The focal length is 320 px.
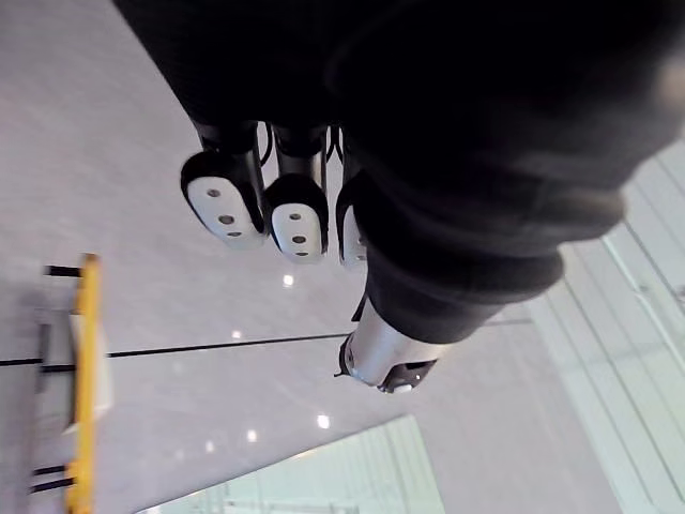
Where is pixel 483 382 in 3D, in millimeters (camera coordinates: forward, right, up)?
(973, 394, -343)

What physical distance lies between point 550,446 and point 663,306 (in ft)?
2.76

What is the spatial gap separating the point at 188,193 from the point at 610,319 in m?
1.79

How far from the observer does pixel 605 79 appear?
0.141 ft

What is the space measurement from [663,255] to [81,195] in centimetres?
200.4

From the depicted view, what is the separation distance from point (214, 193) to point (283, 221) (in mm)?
28

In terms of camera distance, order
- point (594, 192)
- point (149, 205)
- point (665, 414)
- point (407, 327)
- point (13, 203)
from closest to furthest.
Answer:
point (594, 192)
point (407, 327)
point (13, 203)
point (149, 205)
point (665, 414)

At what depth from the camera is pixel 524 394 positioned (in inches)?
43.20

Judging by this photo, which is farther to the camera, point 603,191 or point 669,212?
point 669,212

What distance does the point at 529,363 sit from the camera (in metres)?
1.24

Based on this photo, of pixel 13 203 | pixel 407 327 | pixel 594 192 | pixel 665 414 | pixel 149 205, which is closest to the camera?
pixel 594 192

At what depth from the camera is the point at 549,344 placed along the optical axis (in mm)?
1422

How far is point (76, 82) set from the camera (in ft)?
1.93

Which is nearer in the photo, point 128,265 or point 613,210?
point 613,210

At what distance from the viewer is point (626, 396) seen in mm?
1328

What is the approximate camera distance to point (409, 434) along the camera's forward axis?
28.65 inches

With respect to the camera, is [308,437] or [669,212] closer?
[308,437]

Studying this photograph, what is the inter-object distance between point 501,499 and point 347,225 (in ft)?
3.23

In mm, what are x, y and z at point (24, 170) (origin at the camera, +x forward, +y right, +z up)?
(476, -500, 151)

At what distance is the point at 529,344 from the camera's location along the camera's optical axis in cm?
131.1

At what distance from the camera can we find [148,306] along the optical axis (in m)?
0.51

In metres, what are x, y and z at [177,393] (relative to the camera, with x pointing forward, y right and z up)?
(0.476, -0.262, -0.184)

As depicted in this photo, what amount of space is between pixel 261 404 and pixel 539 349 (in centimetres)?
125.8
